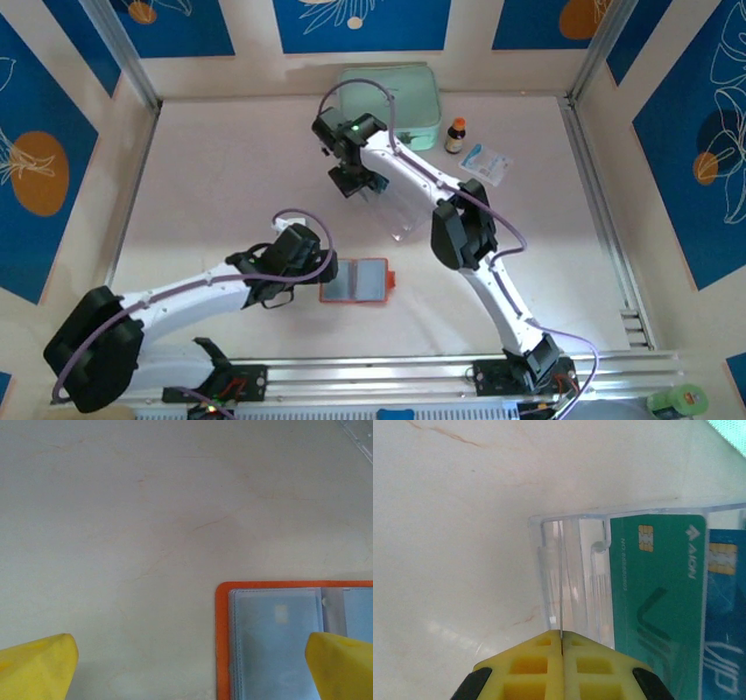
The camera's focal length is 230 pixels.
What is the distance between the camera and the grey pocket at (274, 642)?
A: 9.6cm
B: 13.7cm
C: 19.6cm
Answer: B: 13.7cm
left or right to line up w/ the grey pocket at (274, 642)?
A: left
B: right
Answer: B: right
